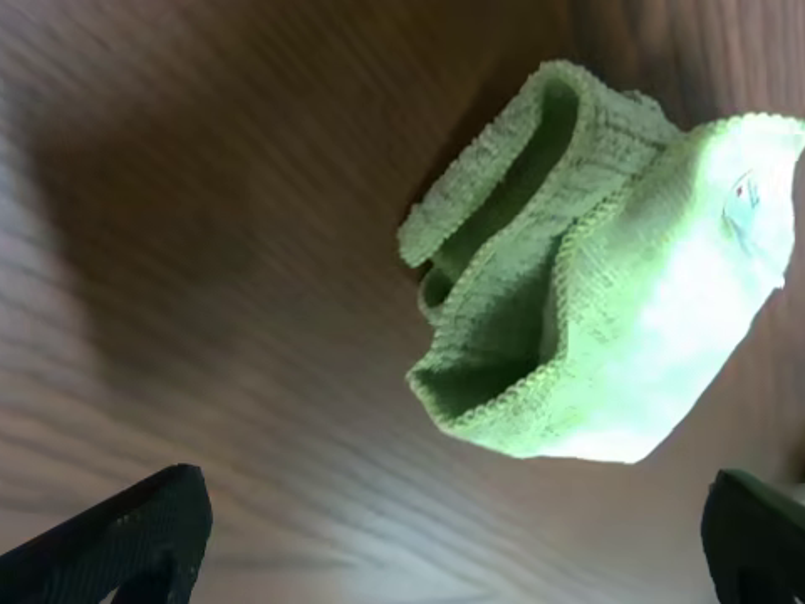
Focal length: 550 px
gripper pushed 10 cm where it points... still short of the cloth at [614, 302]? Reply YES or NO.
NO

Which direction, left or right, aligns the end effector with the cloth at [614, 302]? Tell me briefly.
Relative to the gripper, the cloth at [614, 302] is on the right.

